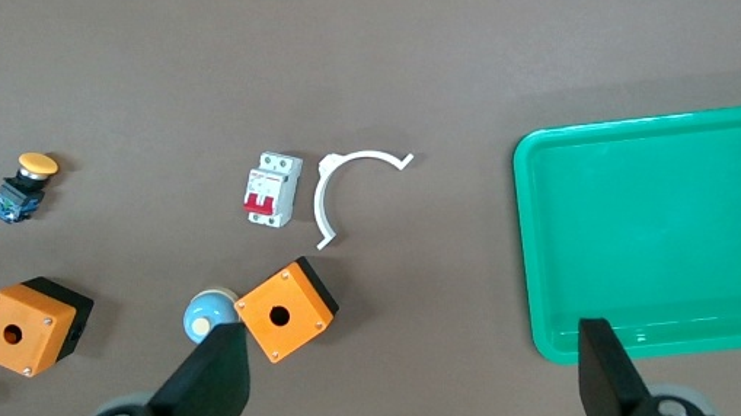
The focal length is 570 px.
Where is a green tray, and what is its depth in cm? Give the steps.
Position in the image: (674, 226)
Opposite edges: (661, 117), (687, 352)
Size in the image = sqrt((687 - 661)**2 + (352 - 117)**2) = 236 px
Real size ~ 26.5 cm
Depth = focal length * real size / size in the image = 570 * 26.5 / 236 = 64.0 cm
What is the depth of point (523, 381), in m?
0.65
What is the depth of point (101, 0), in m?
0.67
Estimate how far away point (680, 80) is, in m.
0.64
